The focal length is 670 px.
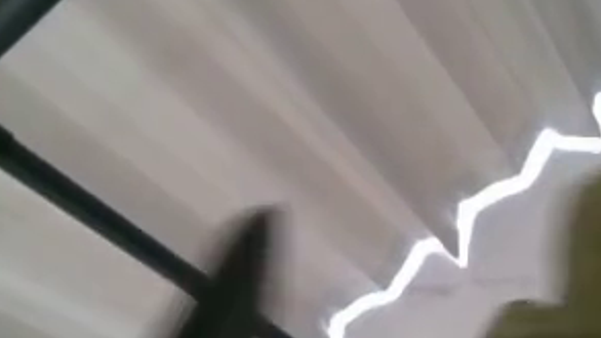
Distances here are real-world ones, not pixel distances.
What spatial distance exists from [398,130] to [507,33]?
28.0 cm

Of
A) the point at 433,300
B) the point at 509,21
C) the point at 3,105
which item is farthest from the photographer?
the point at 433,300

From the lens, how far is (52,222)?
1.184 metres

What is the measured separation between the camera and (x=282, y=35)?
45.55 inches

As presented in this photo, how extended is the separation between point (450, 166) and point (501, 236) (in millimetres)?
201

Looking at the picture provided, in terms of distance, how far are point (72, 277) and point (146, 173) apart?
25.1 cm

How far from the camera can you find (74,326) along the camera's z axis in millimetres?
1327

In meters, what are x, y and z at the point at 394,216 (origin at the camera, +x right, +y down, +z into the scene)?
(0.211, 0.103, 1.435)

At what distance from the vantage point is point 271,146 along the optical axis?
4.151ft

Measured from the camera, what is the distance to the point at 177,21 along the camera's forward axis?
109.1cm

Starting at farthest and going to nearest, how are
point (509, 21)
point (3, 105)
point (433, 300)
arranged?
point (433, 300), point (509, 21), point (3, 105)

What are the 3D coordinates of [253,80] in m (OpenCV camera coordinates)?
(-0.075, -0.151, 1.184)

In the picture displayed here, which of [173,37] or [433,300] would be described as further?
[433,300]

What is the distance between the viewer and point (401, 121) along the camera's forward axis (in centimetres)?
133.2

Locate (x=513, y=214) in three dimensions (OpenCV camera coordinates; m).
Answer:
(0.489, 0.101, 1.466)

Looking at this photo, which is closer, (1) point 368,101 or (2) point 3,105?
(2) point 3,105

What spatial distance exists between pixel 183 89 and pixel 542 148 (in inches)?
32.28

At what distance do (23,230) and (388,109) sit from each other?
697 mm

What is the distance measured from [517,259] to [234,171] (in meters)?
0.634

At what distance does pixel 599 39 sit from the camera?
1.361 metres

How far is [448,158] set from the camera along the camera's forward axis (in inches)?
55.80

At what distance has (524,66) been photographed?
1.338 m

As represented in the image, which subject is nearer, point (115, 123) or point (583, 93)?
point (115, 123)
